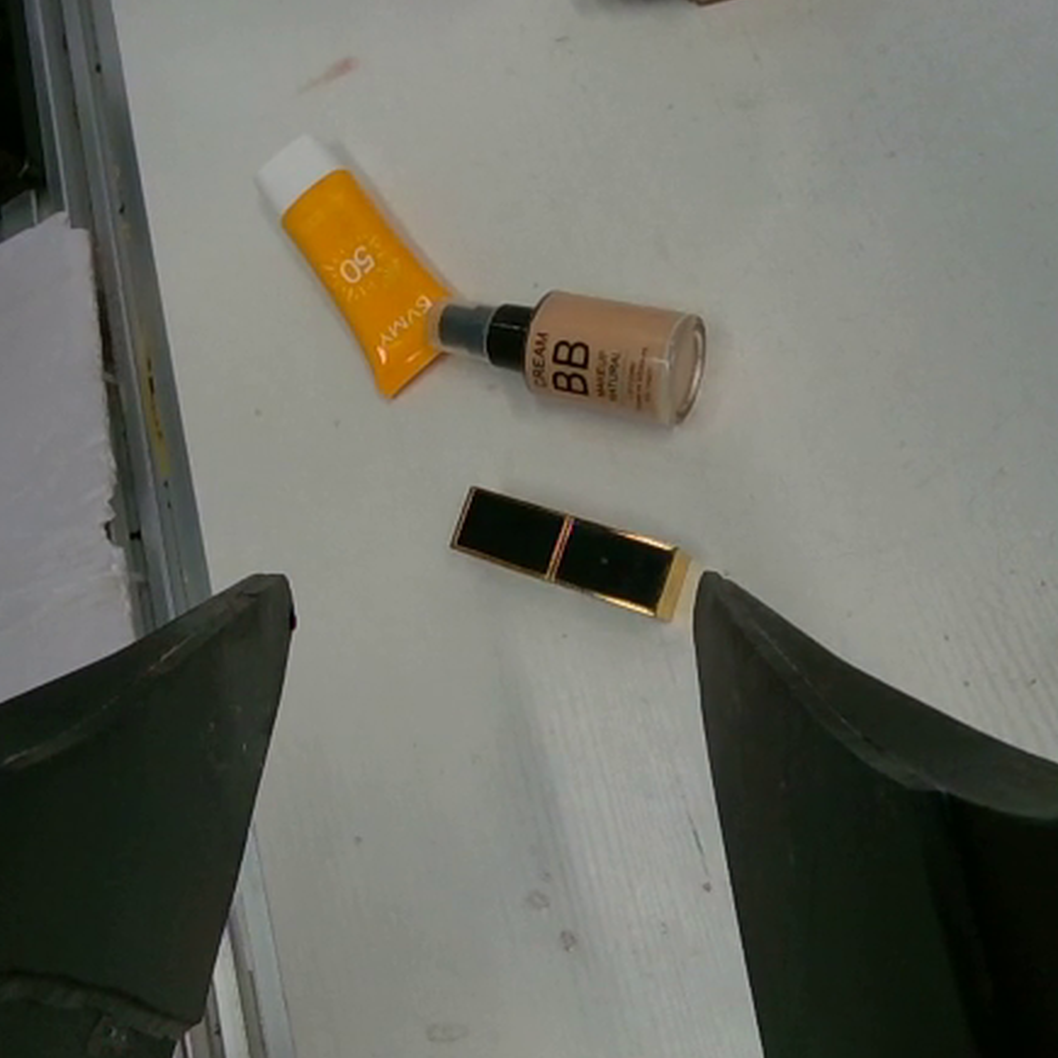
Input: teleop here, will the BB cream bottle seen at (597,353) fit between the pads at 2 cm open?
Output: nope
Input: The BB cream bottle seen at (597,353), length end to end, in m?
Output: 0.098 m, roughly.
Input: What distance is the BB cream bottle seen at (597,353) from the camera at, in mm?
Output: 304 mm, roughly.
